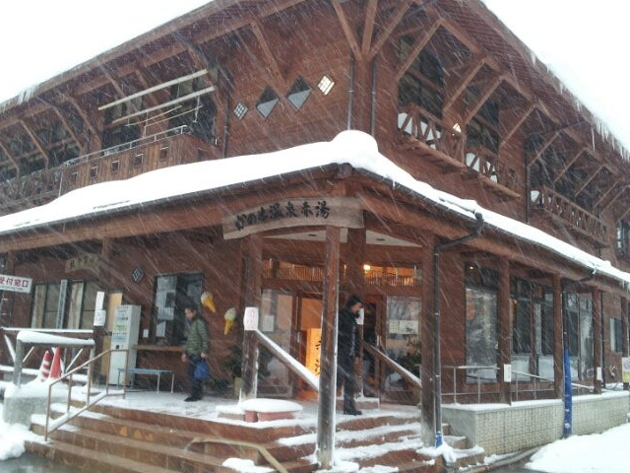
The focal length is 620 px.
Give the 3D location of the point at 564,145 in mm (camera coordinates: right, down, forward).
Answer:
(6782, -2474, 16733)

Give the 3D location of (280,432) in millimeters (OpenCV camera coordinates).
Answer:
(-402, 2252, 7157)

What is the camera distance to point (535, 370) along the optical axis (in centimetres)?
1437

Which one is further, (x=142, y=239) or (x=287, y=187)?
(x=142, y=239)

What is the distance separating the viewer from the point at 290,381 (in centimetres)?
1161

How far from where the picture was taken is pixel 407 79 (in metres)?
12.0

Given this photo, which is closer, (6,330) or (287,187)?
(287,187)

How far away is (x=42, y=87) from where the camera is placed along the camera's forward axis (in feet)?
48.3

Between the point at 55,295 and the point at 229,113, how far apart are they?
736 cm

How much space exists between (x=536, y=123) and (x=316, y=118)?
6.96 meters

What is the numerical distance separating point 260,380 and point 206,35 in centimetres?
654

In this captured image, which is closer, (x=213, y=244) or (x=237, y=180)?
(x=237, y=180)

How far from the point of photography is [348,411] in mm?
8727

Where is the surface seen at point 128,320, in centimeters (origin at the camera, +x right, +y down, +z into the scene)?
(-385, 174, 1290)

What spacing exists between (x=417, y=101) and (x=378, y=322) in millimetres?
4478

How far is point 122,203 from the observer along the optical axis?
9998mm

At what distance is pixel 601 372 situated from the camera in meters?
15.3

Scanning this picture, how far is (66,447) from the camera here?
8409mm

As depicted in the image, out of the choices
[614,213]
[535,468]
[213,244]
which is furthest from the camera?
[614,213]

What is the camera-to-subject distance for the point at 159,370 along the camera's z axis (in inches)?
469

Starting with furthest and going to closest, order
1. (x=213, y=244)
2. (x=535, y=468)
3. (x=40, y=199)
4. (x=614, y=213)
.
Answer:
(x=614, y=213) → (x=40, y=199) → (x=213, y=244) → (x=535, y=468)

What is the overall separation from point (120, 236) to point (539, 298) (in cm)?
1031

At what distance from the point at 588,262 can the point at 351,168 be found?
842 centimetres
